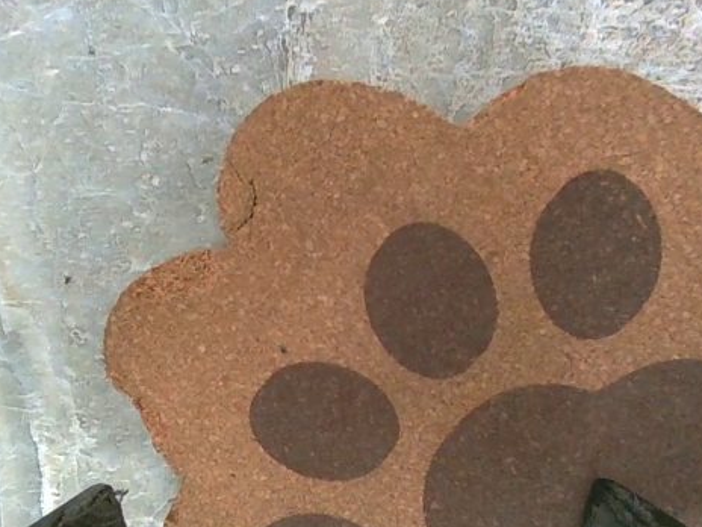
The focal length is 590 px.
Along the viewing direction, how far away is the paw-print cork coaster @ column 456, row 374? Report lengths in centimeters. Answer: 9.6cm
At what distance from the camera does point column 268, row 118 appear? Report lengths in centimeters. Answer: 9.7cm
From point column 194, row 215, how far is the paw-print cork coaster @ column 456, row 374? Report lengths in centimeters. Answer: 5.1cm
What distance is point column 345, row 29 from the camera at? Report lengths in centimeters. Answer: 9.7cm
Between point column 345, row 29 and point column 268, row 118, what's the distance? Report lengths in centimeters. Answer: 1.9cm
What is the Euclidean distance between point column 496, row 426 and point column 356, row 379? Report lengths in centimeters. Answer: 2.4cm
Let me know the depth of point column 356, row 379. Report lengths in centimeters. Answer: 9.6cm
